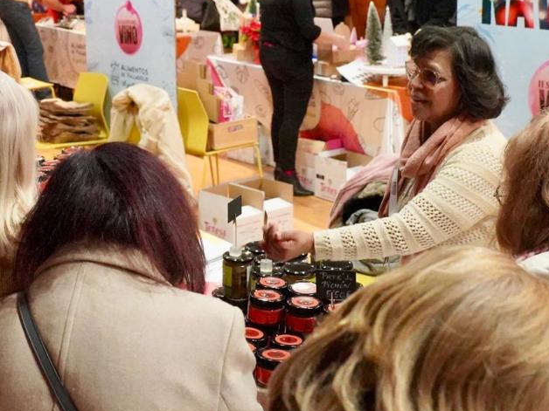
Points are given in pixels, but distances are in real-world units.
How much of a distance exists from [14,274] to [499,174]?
1516mm

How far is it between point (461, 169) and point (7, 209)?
1316 millimetres

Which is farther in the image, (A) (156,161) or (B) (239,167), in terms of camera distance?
(B) (239,167)

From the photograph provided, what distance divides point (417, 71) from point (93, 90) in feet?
11.5

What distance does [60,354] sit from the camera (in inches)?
52.1

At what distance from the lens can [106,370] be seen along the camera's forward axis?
51.6 inches

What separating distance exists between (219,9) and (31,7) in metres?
3.38

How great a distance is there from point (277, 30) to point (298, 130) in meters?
0.65

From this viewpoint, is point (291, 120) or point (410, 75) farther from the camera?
point (291, 120)

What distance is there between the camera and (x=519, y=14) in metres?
3.28

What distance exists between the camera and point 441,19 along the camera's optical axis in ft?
23.2

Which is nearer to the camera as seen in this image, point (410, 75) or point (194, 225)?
point (194, 225)

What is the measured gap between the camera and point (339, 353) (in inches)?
38.0

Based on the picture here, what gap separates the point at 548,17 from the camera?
126 inches

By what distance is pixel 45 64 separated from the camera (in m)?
9.39

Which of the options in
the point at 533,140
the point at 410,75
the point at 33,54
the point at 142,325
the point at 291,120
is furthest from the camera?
the point at 33,54

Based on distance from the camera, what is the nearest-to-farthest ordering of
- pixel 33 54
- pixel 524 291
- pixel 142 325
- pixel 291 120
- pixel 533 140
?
1. pixel 524 291
2. pixel 142 325
3. pixel 533 140
4. pixel 291 120
5. pixel 33 54

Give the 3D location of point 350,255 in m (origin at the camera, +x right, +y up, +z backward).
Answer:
(0.20, -0.13, -2.71)

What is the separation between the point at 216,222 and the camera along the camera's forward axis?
4163mm

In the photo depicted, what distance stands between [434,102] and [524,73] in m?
0.69

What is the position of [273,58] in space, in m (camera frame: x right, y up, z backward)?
(-0.01, 0.93, -6.34)

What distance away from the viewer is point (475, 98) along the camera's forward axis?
105 inches

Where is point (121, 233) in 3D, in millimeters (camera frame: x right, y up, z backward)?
(-214, -39, -1400)
